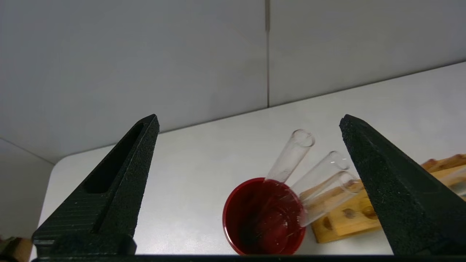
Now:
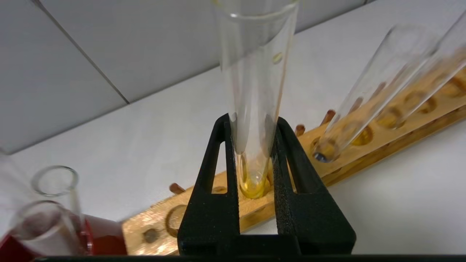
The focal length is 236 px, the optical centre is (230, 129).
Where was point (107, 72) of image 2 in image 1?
[262, 82]
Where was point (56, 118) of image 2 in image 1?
[207, 110]
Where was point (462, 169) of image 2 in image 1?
out of view
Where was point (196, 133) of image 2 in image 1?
[321, 142]
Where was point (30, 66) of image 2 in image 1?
[219, 71]
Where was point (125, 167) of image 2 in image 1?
[260, 160]
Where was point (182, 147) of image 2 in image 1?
[309, 151]
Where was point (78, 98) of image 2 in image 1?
[231, 97]
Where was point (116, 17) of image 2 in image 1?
[294, 44]
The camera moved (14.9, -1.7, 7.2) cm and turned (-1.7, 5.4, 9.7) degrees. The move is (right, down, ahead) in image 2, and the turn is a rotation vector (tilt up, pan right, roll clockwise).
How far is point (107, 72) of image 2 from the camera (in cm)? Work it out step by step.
Match in image 1: (262, 82)
Lens distortion: small
Corrected for the turn = (262, 82) rotated by (1.7, -5.4, -9.7) degrees = (231, 72)
Disparity in x = 231 - 107 = 124 px
Pixels from centre = 231 - 230 = 1 px
Depth = (focal length * move right - pixels from centre * move ahead) / disparity = (236 * 14.9 - 1 * 7.2) / 124 = (3516.4 - 7.2) / 124 = 3509.2 / 124 = 28.3 cm
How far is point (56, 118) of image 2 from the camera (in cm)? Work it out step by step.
Match in image 1: (207, 110)
Lens distortion: small
Corrected for the turn = (207, 110) rotated by (1.7, -5.4, -9.7) degrees = (181, 109)
Disparity in x = 181 - 56 = 125 px
Pixels from centre = 181 - 230 = -49 px
Depth = (focal length * move right - pixels from centre * move ahead) / disparity = (236 * 14.9 - (-49) * 7.2) / 125 = (3516.4 - (-352.8)) / 125 = 3869.2 / 125 = 31.0 cm
